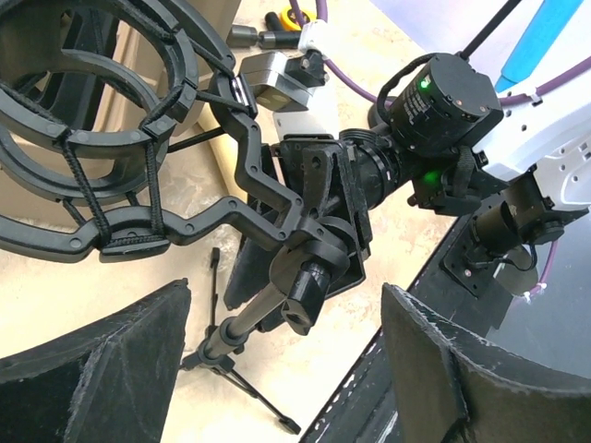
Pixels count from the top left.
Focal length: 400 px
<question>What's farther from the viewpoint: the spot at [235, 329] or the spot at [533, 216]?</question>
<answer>spot at [533, 216]</answer>
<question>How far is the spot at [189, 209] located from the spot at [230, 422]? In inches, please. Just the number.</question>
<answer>8.8</answer>
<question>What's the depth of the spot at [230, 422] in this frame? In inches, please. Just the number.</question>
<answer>14.5</answer>
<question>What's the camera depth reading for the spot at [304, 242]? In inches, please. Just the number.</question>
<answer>9.8</answer>
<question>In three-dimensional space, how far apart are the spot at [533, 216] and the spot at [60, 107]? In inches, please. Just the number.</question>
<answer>20.2</answer>
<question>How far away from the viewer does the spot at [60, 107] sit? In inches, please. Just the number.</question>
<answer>14.9</answer>
